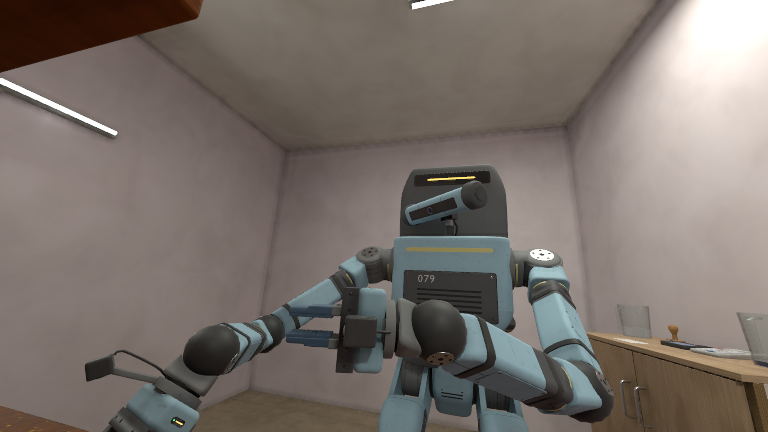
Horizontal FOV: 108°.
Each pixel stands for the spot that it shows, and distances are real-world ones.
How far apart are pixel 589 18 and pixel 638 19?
0.27 meters

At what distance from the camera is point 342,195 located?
3.08m

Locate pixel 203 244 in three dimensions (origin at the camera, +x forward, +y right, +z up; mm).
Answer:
(2352, -1509, -238)

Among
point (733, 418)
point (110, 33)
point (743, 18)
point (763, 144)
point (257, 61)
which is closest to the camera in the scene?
point (110, 33)

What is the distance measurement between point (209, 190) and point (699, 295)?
3195 millimetres

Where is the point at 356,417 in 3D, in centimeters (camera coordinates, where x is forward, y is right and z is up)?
(232.2, -22.7, -166.3)

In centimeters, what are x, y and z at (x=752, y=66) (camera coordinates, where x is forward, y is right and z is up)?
(105.8, 138.6, 56.2)

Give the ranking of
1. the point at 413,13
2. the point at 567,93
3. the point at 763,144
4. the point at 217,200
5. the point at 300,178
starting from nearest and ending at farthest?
the point at 763,144
the point at 413,13
the point at 567,93
the point at 217,200
the point at 300,178

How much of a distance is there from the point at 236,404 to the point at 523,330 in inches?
99.24

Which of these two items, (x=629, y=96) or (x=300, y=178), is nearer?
(x=629, y=96)

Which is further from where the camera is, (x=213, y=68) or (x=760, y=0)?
(x=213, y=68)

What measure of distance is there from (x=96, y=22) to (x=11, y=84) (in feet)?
6.91

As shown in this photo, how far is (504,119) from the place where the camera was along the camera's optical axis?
101.64 inches

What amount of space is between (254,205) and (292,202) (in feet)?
1.40

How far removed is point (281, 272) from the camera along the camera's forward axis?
9.967ft

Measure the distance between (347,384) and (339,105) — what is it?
2.52 metres

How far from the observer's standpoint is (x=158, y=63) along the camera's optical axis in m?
2.03

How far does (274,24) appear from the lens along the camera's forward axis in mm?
1762

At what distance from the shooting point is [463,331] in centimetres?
34.1

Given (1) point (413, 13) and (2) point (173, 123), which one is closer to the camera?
(1) point (413, 13)

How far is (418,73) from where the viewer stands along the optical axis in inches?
82.42

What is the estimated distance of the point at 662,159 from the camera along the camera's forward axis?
1486mm

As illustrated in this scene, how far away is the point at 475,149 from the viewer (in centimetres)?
279.9
